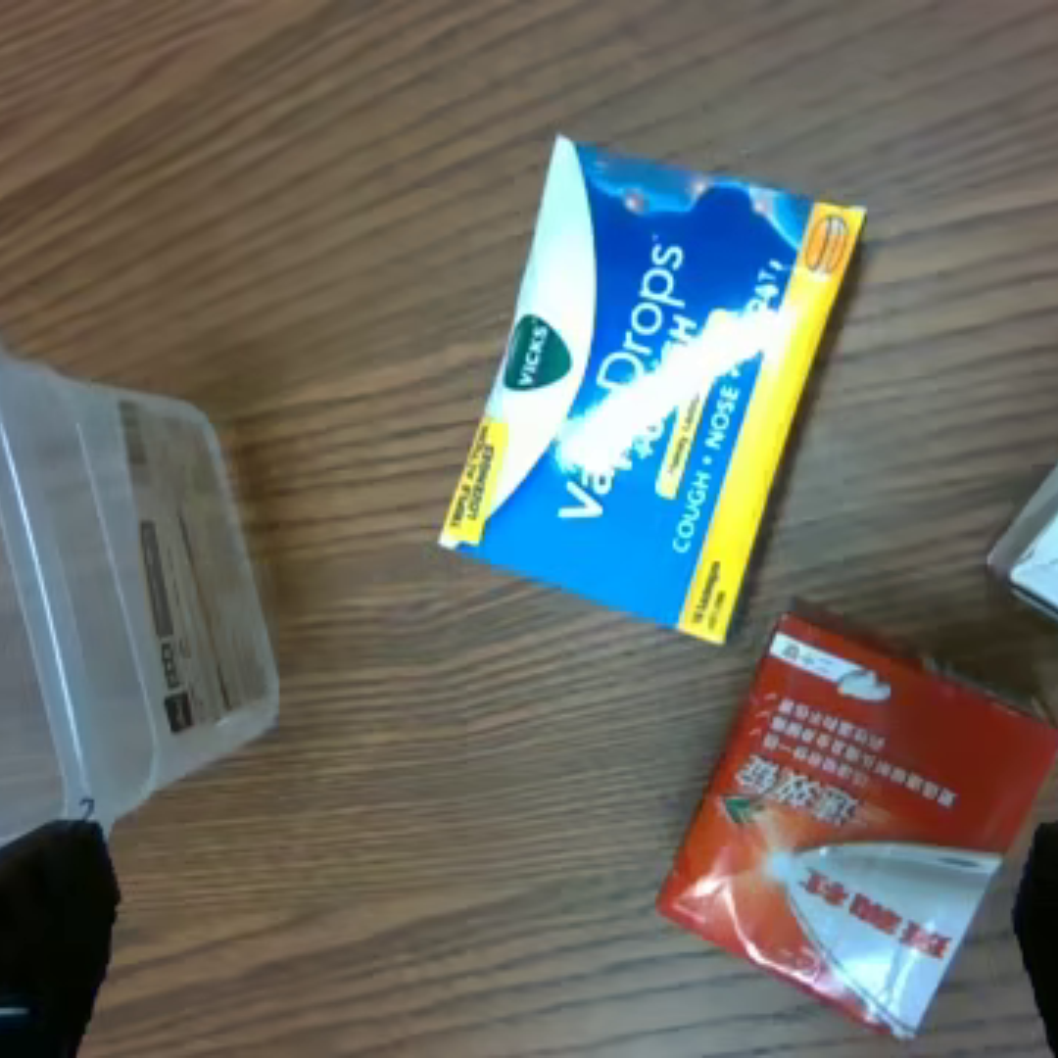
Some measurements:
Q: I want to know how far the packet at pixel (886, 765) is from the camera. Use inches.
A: approx. 9.1 inches
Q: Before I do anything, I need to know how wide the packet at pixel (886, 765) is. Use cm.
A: approx. 6.6 centimeters
